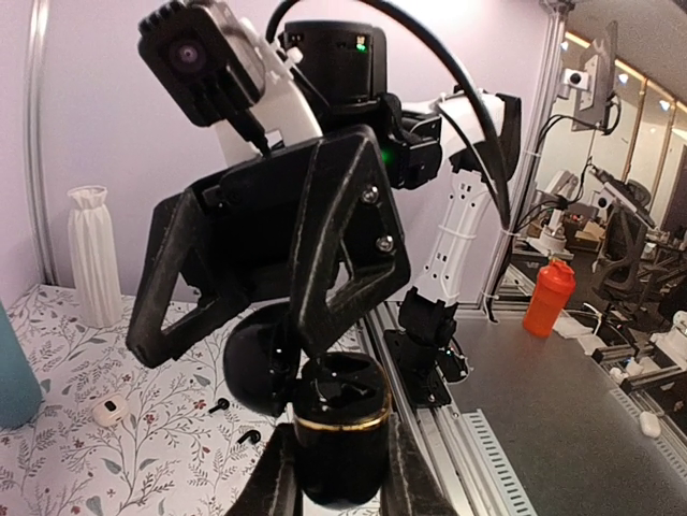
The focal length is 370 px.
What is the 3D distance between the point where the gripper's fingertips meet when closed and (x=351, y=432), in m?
0.03

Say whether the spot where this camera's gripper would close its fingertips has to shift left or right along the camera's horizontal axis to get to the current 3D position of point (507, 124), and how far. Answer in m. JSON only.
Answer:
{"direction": "right", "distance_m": 0.210}

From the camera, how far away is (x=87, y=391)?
1.368 ft

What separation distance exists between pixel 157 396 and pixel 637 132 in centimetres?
483.6

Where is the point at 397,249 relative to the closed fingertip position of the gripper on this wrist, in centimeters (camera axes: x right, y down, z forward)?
(2.3, -5.3, 5.1)

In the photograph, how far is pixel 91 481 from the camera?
299 mm

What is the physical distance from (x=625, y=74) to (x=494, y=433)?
449.2cm

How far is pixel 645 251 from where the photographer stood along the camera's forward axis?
88.33 inches

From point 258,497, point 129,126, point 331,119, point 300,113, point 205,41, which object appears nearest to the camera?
point 258,497

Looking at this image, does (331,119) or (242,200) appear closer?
(242,200)

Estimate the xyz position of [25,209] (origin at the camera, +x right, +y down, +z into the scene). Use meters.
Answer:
(-0.650, -0.091, 0.560)

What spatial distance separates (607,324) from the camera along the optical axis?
2.21 meters

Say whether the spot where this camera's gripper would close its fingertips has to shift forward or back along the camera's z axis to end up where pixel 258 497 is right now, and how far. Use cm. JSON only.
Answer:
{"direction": "back", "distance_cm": 3.2}

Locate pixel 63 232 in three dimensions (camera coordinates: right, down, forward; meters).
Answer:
(-0.593, -0.043, 0.633)

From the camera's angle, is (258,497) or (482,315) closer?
(258,497)

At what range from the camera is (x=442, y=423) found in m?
0.49

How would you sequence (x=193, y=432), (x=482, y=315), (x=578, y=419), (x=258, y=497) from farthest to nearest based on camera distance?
(x=482, y=315) → (x=578, y=419) → (x=193, y=432) → (x=258, y=497)

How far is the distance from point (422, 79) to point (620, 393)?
29.39 inches

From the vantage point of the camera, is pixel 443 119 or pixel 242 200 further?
pixel 443 119

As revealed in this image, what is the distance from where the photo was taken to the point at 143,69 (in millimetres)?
538

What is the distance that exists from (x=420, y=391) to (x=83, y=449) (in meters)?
0.49

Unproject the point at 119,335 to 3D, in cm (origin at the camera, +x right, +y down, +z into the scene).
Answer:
(-38.0, 14.3, 54.4)

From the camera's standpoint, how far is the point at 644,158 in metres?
3.13

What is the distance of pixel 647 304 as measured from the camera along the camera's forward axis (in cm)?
215.0

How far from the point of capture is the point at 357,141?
5.06 inches

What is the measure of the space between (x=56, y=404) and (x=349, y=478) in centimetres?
52.8

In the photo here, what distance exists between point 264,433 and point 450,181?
0.57 metres
